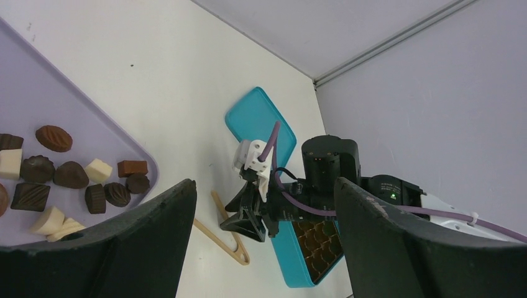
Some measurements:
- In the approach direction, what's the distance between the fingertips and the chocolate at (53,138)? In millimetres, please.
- 124mm or so.
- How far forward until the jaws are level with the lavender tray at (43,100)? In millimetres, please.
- The lavender tray at (43,100): 168mm.
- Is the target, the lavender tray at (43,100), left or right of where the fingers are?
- Left for the lavender tray at (43,100).
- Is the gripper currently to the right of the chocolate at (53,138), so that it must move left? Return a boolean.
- true
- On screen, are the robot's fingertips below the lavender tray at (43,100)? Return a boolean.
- True.
